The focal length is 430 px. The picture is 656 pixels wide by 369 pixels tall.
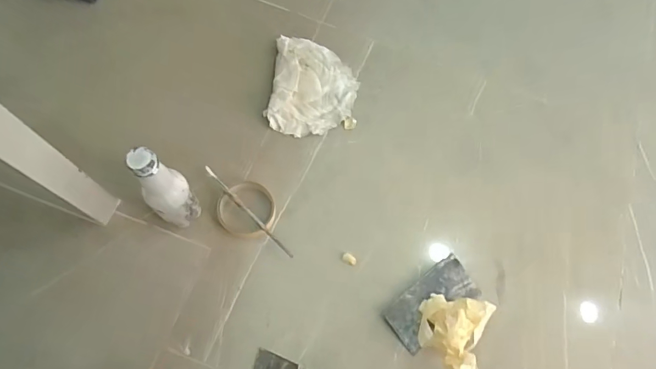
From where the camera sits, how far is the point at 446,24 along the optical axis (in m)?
0.818

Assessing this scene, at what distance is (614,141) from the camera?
2.372 feet

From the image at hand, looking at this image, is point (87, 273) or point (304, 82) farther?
point (304, 82)

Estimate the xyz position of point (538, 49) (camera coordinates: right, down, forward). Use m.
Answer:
(0.397, -0.255, 0.807)

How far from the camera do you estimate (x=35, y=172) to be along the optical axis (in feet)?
1.524

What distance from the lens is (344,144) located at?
27.82 inches

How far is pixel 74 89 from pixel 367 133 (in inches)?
21.20

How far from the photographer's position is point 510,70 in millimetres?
784

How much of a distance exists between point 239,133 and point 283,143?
0.074 meters

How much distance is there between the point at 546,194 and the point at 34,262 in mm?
780

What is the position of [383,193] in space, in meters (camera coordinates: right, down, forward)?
(0.089, 0.014, 0.683)

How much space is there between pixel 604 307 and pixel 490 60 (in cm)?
45.3

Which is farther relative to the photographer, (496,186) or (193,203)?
(496,186)

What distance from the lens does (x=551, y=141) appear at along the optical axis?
730 mm

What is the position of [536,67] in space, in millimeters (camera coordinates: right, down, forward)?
(384, -216, 788)

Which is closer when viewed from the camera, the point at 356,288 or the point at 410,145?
the point at 356,288

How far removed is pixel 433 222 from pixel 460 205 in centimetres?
5.6

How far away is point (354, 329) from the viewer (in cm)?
60.3

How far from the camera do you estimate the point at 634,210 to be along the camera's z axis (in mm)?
690

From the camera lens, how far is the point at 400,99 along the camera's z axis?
2.409 feet

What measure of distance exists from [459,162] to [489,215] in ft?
0.324
